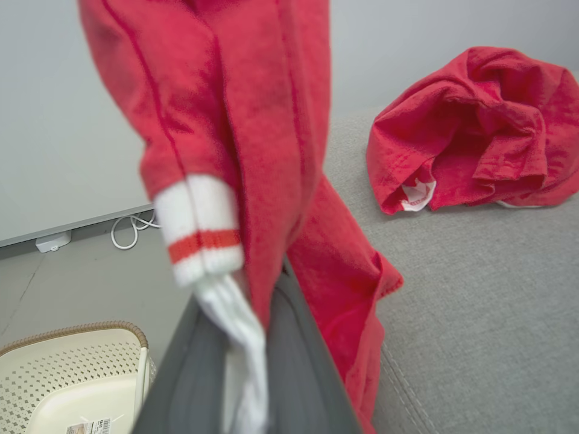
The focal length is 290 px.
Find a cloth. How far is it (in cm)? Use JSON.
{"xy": [481, 134], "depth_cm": 24.7}
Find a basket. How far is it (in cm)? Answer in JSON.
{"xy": [63, 383], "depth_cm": 53.5}
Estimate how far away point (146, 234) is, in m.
0.873
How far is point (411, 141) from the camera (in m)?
0.263
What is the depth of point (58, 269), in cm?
81.7
